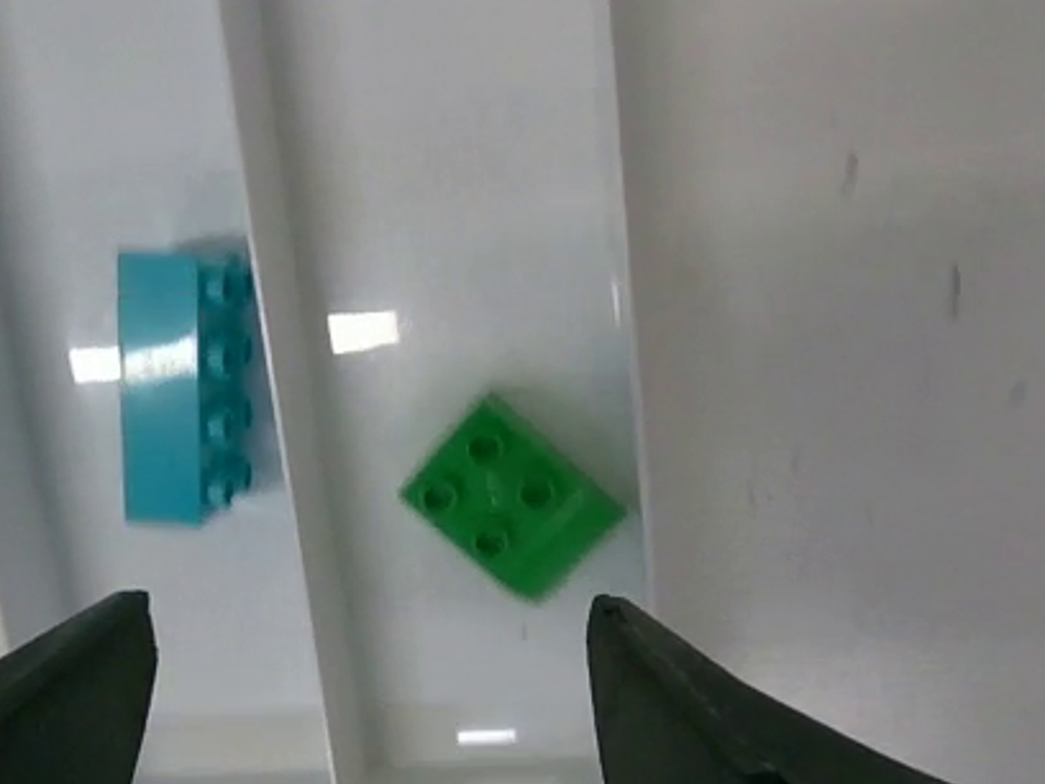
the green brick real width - 4.4 centimetres
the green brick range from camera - 23.6 centimetres
